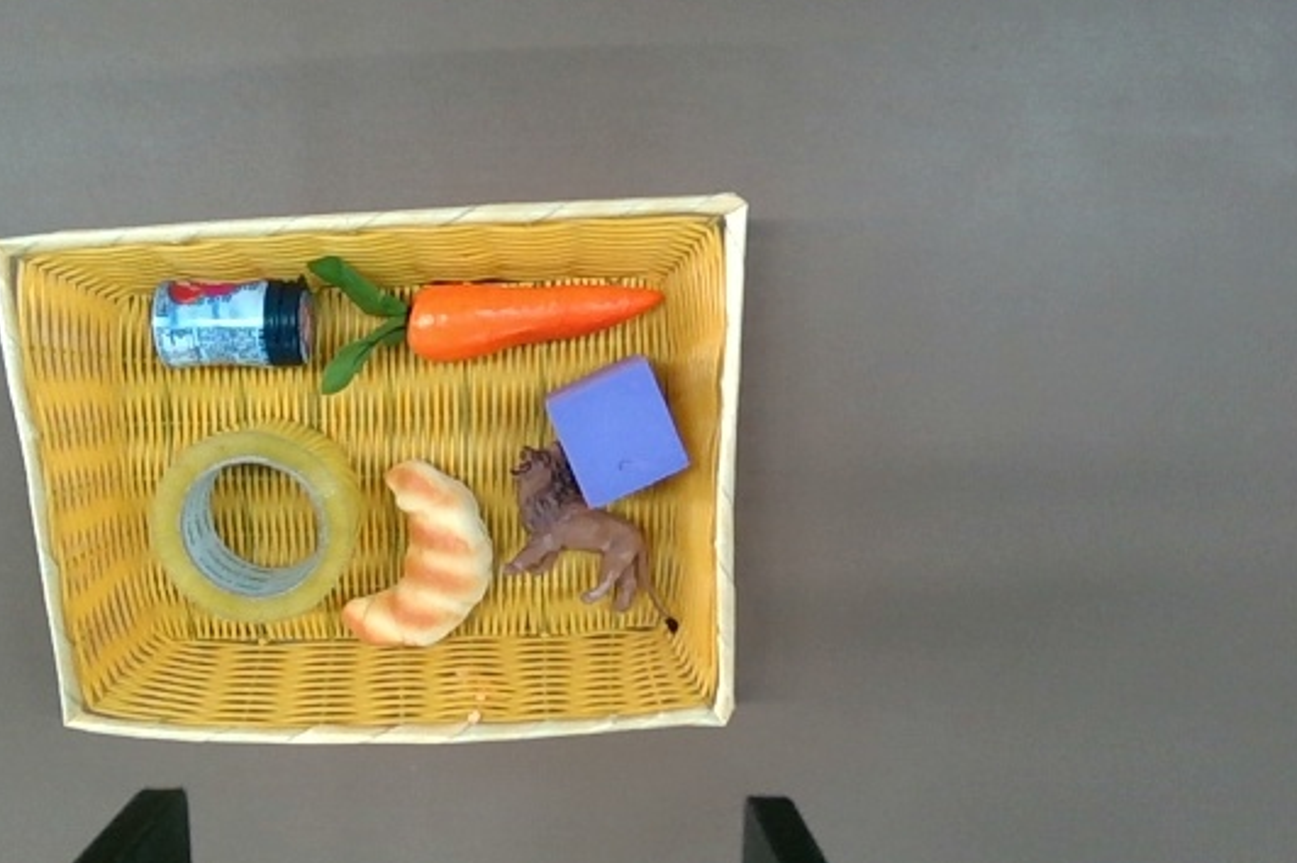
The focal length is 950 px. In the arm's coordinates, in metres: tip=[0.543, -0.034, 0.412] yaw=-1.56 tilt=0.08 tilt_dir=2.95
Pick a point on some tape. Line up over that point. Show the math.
Tape: pixel (257, 527)
Going straight down, the gripper lands at: (523, 445)
Error right in the picture ≈ -0.164 m
Error up in the picture ≈ -0.051 m
Picture right, in the arm's axes = (cos(yaw), sin(yaw)) = (cos(-1.56), sin(-1.56)) = (0.011, -1.000)
Picture up, in the arm's axes = (-sin(yaw), cos(yaw)) = (1.000, 0.011)
Move = error right × picture right + error up × picture up = -0.164 × (0.011, -1.000) + (-0.051) × (1.000, 0.011) = (-0.053, 0.163) m
Goal = tip + move = (0.543, -0.034) + (-0.053, 0.163) = (0.490, 0.129) m
Length of the move = √((-0.053)² + 0.163²) = 0.171 m
Lined up before moving (within 0.02 m)? 0.171 ≥ 0.02, so no
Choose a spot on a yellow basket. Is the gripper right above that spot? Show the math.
Yellow basket: pixel (374, 227)
Going straight down, the gripper lands at: (523, 445)
Error right in the picture ≈ -0.073 m
Error up in the picture ≈ 0.122 m
Picture right, in the arm's axes = (cos(yaw), sin(yaw)) = (cos(-1.56), sin(-1.56)) = (0.011, -1.000)
Picture up, in the arm's axes = (-sin(yaw), cos(yaw)) = (1.000, 0.011)
Move = error right × picture right + error up × picture up = -0.073 × (0.011, -1.000) + 0.122 × (1.000, 0.011) = (0.121, 0.074) m
Goal = tip + move = (0.543, -0.034) + (0.121, 0.074) = (0.664, 0.040) m
Length of the move = √(0.121² + 0.074²) = 0.142 m
Lined up (within 0.02 m)? 0.142 ≥ 0.02, so no
